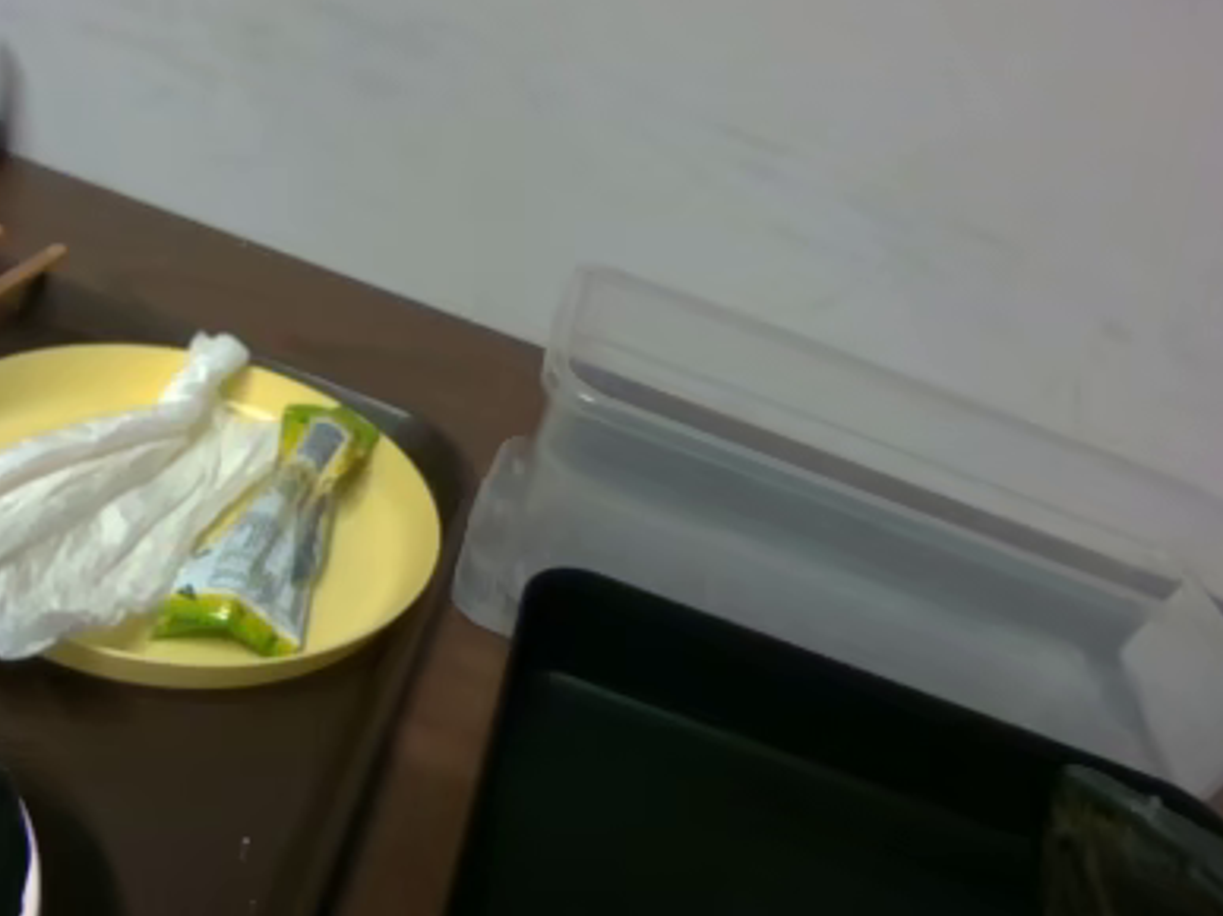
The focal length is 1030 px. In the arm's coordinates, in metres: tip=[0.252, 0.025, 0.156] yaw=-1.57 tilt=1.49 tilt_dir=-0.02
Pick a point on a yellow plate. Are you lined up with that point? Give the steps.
Yellow plate: at (383, 535)
Where the gripper would land if lowered vertically: below the picture
Offset right in the picture ≈ -0.014 m
Offset up in the picture ≈ 0.260 m
Picture right, in the arm's axes = (cos(yaw), sin(yaw)) = (cos(-1.57), sin(-1.57)) = (0.001, -1.000)
Picture up, in the arm's axes = (-sin(yaw), cos(yaw)) = (1.000, 0.001)
Move = offset right × picture right + offset up × picture up = -0.014 × (0.001, -1.000) + 0.260 × (1.000, 0.001) = (0.260, 0.014) m
Target = tip + move = (0.252, 0.025) + (0.260, 0.014) = (0.512, 0.039) m
Distance to move = √(0.260² + 0.014²) = 0.260 m
Lined up (within 0.02 m)? 0.260 ≥ 0.02, so no
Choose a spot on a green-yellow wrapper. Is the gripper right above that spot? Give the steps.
Green-yellow wrapper: at (270, 535)
Where the gripper would land if lowered vertically: below the picture
Offset right in the picture ≈ -0.051 m
Offset up in the picture ≈ 0.225 m
Picture right, in the arm's axes = (cos(yaw), sin(yaw)) = (cos(-1.57), sin(-1.57)) = (0.001, -1.000)
Picture up, in the arm's axes = (-sin(yaw), cos(yaw)) = (1.000, 0.001)
Move = offset right × picture right + offset up × picture up = -0.051 × (0.001, -1.000) + 0.225 × (1.000, 0.001) = (0.225, 0.051) m
Target = tip + move = (0.252, 0.025) + (0.225, 0.051) = (0.477, 0.076) m
Distance to move = √(0.225² + 0.051²) = 0.231 m
Lined up (within 0.02 m)? 0.231 ≥ 0.02, so no
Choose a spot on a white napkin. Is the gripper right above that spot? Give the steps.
White napkin: at (20, 519)
Where the gripper would land if lowered vertically: below the picture
Offset right in the picture ≈ -0.120 m
Offset up in the picture ≈ 0.191 m
Picture right, in the arm's axes = (cos(yaw), sin(yaw)) = (cos(-1.57), sin(-1.57)) = (0.001, -1.000)
Picture up, in the arm's axes = (-sin(yaw), cos(yaw)) = (1.000, 0.001)
Move = offset right × picture right + offset up × picture up = -0.120 × (0.001, -1.000) + 0.191 × (1.000, 0.001) = (0.191, 0.120) m
Target = tip + move = (0.252, 0.025) + (0.191, 0.120) = (0.443, 0.145) m
Distance to move = √(0.191² + 0.120²) = 0.226 m
Lined up (within 0.02 m)? 0.226 ≥ 0.02, so no
